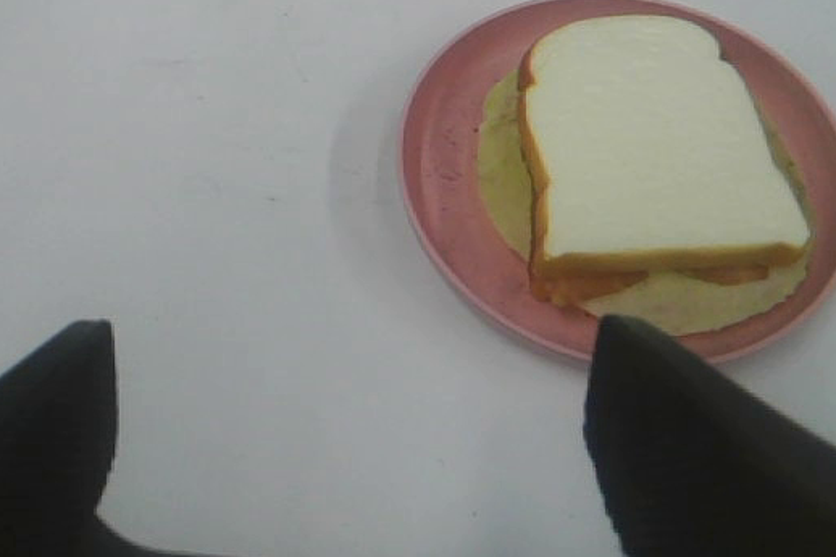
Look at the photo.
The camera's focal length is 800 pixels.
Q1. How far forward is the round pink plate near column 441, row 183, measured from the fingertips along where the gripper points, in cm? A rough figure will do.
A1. 26

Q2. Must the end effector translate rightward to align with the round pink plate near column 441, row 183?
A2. yes

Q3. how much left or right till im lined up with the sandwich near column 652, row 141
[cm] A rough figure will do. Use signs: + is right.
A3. +14

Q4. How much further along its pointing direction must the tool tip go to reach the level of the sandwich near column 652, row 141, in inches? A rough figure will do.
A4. 9

